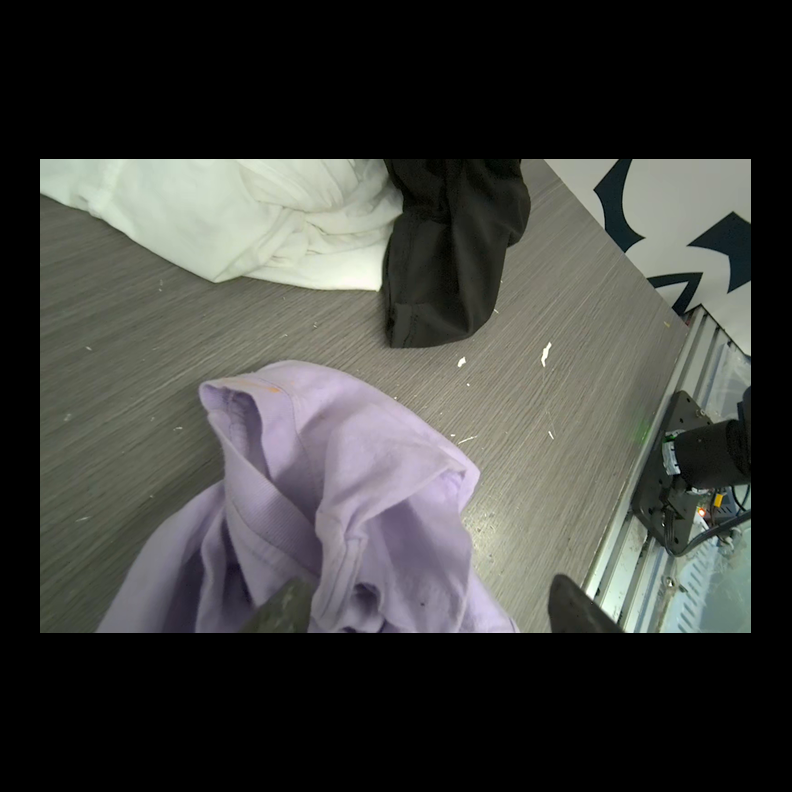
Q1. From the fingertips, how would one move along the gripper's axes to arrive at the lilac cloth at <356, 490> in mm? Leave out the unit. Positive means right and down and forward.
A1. [-28, -4, 43]

